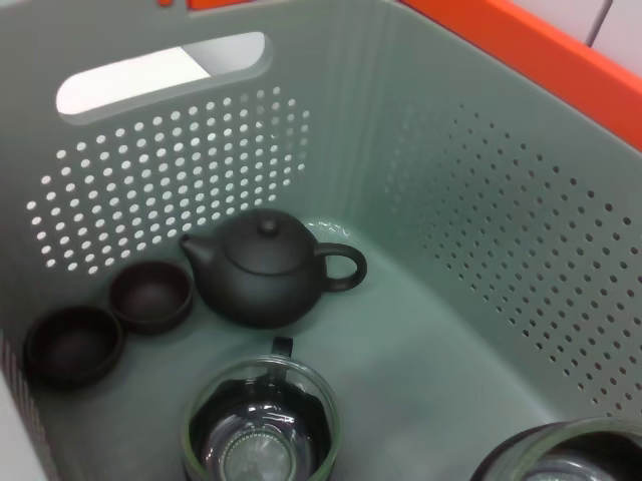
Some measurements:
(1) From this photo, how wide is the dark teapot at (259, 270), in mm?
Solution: Around 78 mm across.
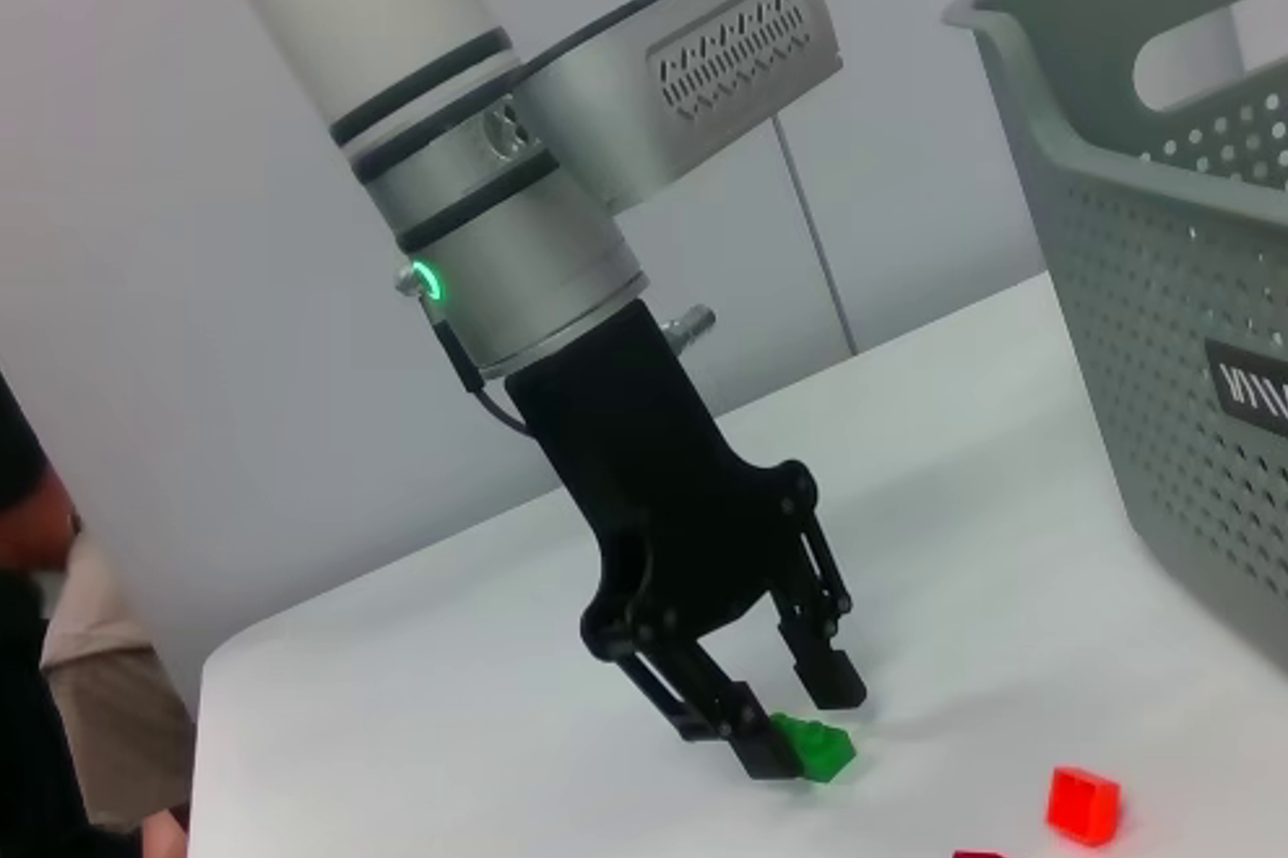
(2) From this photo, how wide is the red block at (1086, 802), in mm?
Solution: Around 19 mm across.
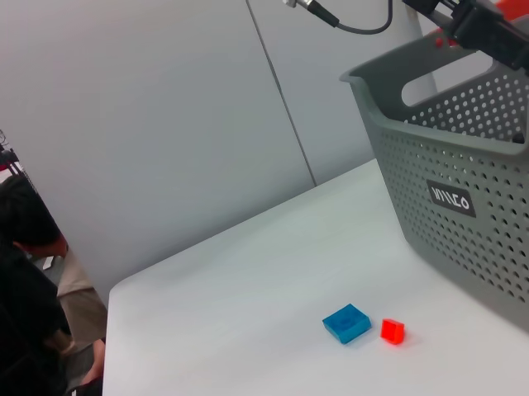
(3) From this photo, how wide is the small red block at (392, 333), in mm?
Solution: Around 19 mm across.
